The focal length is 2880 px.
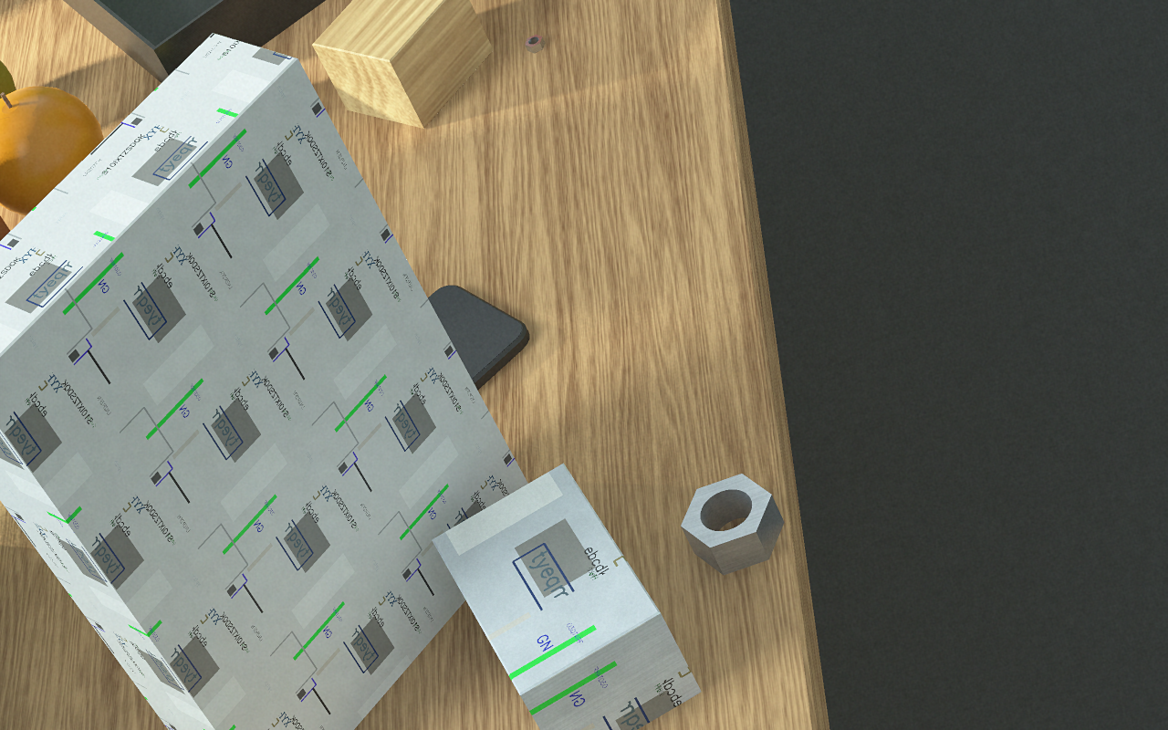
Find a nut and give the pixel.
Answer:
(535,44)

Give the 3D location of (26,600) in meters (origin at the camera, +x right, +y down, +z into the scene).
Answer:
(-0.286, 0.121, 1.479)

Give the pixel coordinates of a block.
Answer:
(402, 56)

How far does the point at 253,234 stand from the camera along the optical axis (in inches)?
47.55

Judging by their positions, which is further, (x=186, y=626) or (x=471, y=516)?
(x=471, y=516)

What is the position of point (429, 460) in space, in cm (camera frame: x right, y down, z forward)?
(-7.1, 4.4, 132.4)

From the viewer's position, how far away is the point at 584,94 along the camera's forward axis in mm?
1610

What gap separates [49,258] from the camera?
3.808 ft

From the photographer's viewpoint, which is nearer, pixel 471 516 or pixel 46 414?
pixel 46 414

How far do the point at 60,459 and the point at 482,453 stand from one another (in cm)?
24.7

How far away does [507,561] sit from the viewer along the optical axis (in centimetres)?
129.5

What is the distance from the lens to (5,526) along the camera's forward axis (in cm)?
152.5

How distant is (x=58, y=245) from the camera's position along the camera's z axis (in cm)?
116.5

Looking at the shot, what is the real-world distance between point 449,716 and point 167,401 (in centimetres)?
22.2

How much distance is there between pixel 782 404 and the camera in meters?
1.419

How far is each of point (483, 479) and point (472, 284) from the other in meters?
0.200

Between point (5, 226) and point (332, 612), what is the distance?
19.23 inches

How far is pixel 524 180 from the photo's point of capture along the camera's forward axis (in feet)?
5.170

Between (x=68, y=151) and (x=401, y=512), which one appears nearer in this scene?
(x=401, y=512)
